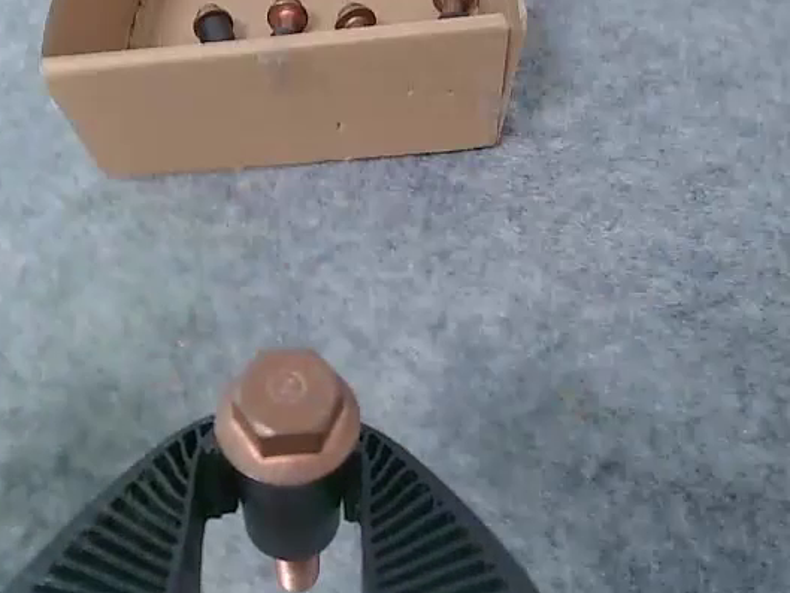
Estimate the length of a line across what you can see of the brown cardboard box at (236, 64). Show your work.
Actual size: about 18.7 cm
Opposite edges: (42, 64), (517, 64)
Size in the image = 517 - 42 = 475 px
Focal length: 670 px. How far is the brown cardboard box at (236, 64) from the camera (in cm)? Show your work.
Distance from the camera = focal length * actual size / size in the image = 670 * 18.7 / 475 = 26.4 cm
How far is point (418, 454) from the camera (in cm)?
24.4
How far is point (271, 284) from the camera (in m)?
0.29
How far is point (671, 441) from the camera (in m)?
0.23
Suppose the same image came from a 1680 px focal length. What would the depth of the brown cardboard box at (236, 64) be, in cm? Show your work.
Distance from the camera = focal length * actual size / size in the image = 1680 * 18.7 / 475 = 66.1 cm
